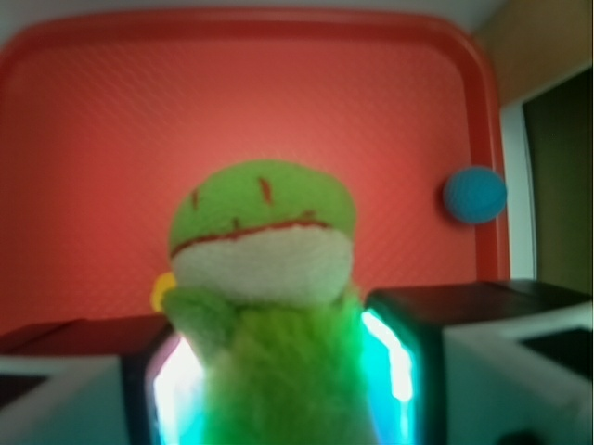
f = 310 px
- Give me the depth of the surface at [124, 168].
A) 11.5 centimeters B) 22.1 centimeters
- B
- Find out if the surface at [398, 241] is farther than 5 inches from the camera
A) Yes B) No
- A
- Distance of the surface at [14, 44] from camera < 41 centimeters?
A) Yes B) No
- A
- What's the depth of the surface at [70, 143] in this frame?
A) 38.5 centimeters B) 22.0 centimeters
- B
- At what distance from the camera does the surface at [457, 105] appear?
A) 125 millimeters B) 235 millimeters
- B
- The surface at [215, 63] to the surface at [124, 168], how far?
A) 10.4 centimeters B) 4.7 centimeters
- A
